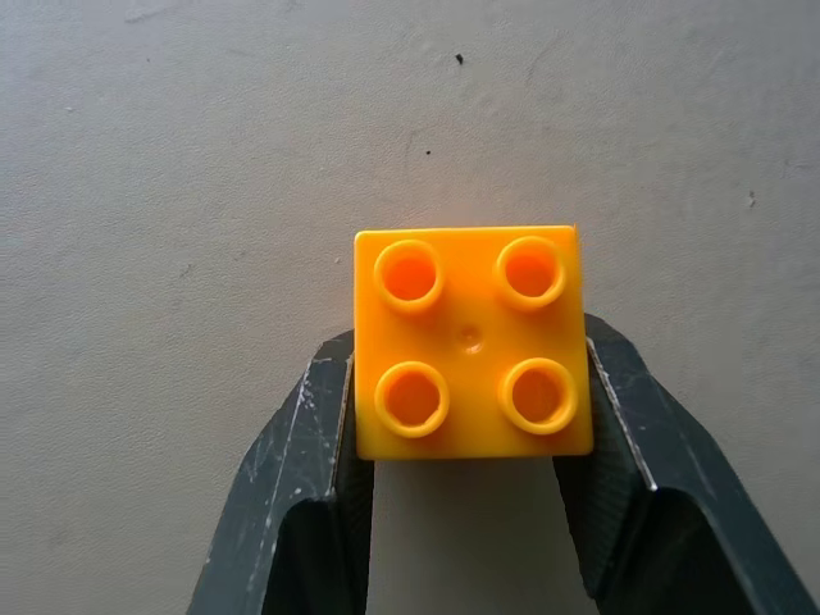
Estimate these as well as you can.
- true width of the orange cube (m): 0.03
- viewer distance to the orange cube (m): 0.08
